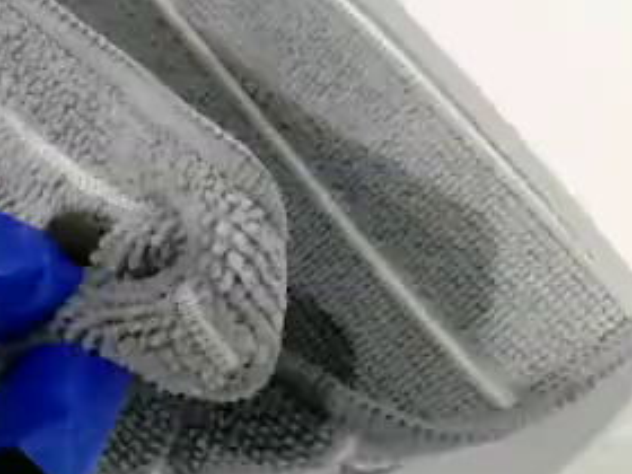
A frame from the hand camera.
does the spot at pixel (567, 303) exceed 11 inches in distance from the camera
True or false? False
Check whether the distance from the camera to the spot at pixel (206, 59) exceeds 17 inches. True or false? False
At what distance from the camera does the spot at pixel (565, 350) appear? Around 7 inches
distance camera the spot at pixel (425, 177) Around 7 inches
